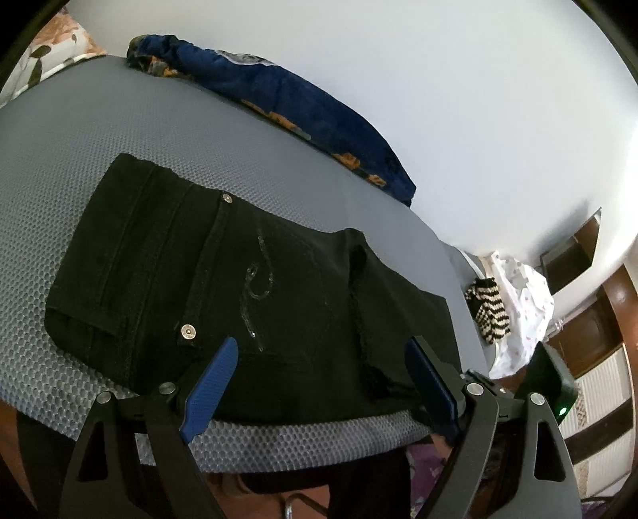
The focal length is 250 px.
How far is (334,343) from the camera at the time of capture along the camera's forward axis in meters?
0.225

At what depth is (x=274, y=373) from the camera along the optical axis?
6.68 inches

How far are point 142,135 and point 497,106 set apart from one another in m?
0.877

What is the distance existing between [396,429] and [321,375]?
12.1 centimetres

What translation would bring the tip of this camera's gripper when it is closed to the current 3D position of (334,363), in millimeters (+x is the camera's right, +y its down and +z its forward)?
(14, 51, 83)

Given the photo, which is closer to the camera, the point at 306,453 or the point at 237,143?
the point at 306,453

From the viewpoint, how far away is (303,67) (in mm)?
431

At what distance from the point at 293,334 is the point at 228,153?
26.4 cm

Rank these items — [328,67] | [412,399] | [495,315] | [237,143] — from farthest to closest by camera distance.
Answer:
[495,315] → [328,67] → [237,143] → [412,399]

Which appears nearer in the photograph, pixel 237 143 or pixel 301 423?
pixel 301 423

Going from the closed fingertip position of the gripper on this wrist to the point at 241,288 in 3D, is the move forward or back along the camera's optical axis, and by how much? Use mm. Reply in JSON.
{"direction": "forward", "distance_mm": 49}

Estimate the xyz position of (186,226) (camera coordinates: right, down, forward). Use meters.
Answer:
(-0.098, -0.031, 0.159)

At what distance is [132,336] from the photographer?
0.363ft

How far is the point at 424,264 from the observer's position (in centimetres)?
55.5

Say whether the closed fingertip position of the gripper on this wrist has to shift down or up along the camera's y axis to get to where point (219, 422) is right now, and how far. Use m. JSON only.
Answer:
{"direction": "down", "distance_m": 0.069}

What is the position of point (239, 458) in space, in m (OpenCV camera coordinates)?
(-0.056, 0.129, 0.125)

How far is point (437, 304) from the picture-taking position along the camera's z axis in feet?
1.332

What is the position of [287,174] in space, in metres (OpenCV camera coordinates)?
(-0.052, -0.153, 0.370)

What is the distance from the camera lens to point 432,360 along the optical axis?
0.085m

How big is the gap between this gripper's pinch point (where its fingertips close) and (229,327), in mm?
70

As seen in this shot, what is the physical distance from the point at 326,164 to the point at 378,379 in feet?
1.415

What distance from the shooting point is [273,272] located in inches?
8.15

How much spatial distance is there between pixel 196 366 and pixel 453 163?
32.94 inches

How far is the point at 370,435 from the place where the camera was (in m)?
0.198

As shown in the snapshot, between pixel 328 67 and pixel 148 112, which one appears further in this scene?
pixel 328 67

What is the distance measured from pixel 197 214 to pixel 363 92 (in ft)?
1.811

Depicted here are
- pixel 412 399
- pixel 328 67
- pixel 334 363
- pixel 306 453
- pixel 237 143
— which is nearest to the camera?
pixel 306 453
